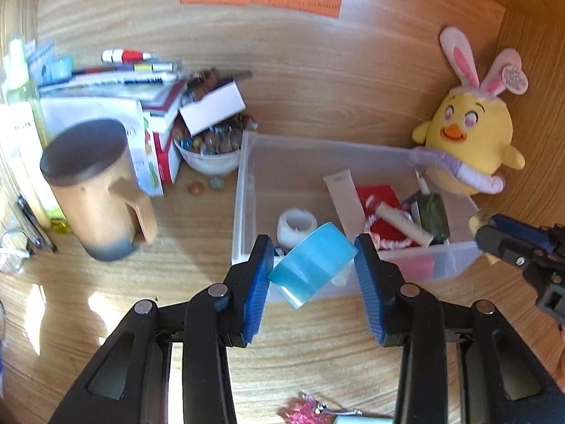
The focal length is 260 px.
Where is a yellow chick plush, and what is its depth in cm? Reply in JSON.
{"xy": [470, 144], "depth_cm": 32.5}
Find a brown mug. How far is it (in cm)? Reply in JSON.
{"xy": [95, 190], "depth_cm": 14.1}
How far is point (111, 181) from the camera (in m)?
0.154
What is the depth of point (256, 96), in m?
0.349
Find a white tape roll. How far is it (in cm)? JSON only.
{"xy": [297, 224], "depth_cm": 25.6}
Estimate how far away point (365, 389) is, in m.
0.154
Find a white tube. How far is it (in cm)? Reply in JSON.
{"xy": [344, 199], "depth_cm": 29.0}
